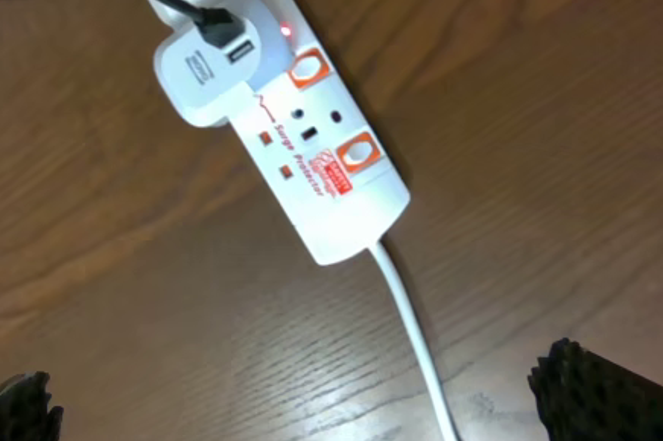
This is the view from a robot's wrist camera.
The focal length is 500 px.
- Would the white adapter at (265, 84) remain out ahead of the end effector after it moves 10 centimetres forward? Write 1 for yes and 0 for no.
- 1
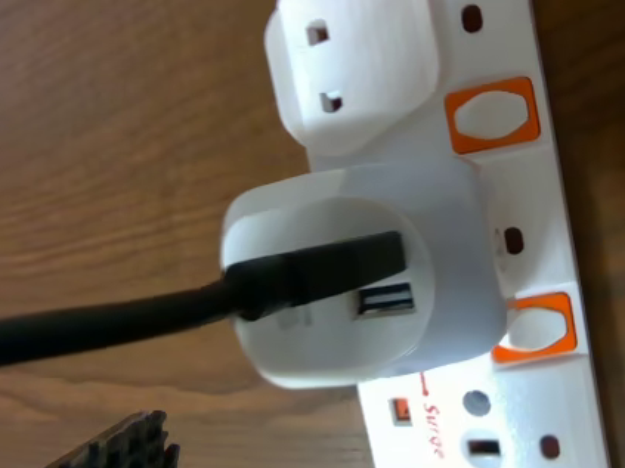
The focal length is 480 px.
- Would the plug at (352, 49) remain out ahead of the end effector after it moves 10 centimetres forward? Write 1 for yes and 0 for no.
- 0
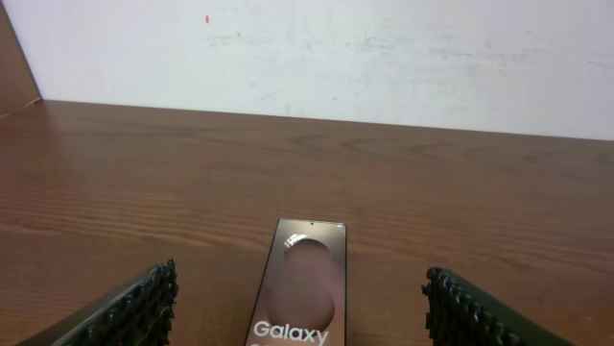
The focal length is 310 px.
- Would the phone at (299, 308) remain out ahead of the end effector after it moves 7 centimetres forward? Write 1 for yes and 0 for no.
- 1
